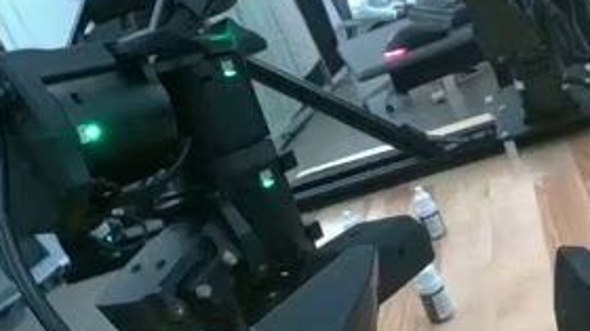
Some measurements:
camera-to-pixel (55, 186) distance ... 284 mm
pixel (70, 91) distance from viewpoint ... 288 mm
depth order pixel (112, 72) vs pixel (557, 228) - farther ... Pixel (557, 228)
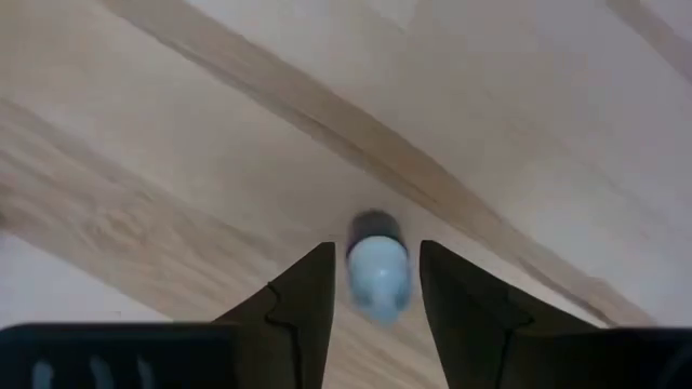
camera-to-pixel (372, 341) distance ... 137 mm
pixel (357, 53) distance from viewpoint ... 111 mm
depth order pixel (579, 369) vs pixel (607, 289) - farther ... Pixel (607, 289)
